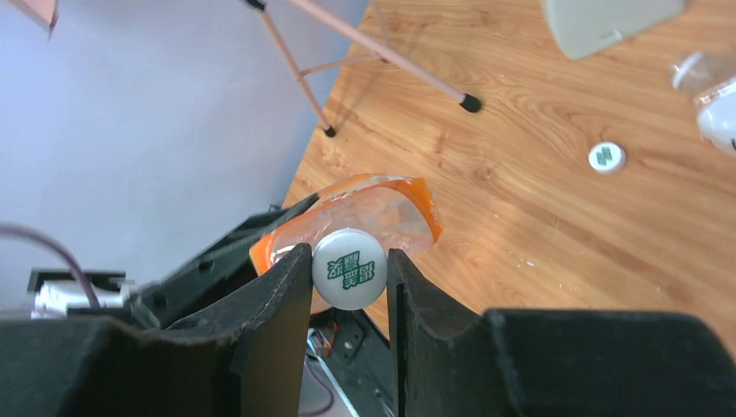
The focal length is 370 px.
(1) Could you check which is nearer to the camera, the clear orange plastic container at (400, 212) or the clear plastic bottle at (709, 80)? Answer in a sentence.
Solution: Measured from the camera, the closer of the clear orange plastic container at (400, 212) and the clear plastic bottle at (709, 80) is the clear orange plastic container.
